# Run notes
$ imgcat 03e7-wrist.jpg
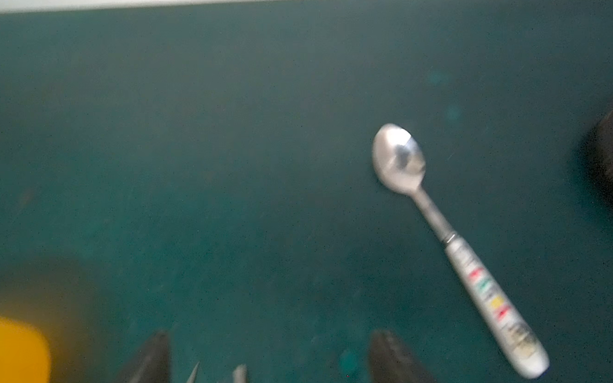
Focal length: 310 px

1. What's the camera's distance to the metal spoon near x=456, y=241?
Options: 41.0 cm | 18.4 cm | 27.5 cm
27.5 cm
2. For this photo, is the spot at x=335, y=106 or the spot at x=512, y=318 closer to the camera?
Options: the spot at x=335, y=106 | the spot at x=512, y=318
the spot at x=512, y=318
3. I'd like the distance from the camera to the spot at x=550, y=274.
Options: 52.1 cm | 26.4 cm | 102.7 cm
26.4 cm
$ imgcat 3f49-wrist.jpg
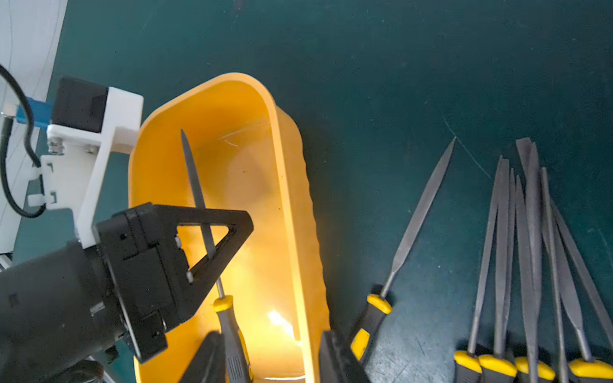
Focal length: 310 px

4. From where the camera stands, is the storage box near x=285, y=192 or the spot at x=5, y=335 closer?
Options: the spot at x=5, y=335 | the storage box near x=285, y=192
the spot at x=5, y=335
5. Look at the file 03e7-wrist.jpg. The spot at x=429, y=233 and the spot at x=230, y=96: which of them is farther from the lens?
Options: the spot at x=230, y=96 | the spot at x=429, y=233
the spot at x=230, y=96
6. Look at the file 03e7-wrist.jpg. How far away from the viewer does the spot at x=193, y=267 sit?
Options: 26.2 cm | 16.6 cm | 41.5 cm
26.2 cm
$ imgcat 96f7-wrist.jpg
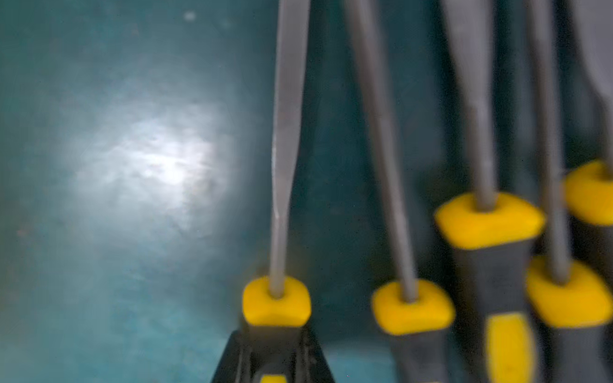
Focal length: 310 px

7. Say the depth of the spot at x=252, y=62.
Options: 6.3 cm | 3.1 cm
6.3 cm
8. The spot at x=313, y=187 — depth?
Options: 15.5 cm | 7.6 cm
7.6 cm
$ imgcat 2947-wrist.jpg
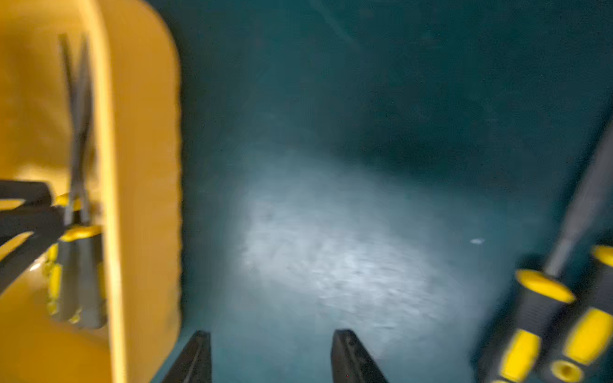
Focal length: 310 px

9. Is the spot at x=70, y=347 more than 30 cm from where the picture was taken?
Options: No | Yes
No
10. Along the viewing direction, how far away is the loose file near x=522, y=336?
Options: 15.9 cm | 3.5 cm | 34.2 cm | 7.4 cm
15.9 cm
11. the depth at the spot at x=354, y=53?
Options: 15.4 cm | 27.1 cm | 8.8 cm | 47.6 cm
15.4 cm
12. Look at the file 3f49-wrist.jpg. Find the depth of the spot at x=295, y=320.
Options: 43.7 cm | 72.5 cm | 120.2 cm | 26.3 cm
26.3 cm
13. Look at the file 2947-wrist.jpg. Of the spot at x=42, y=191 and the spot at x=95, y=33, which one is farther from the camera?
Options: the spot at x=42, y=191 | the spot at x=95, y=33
the spot at x=42, y=191
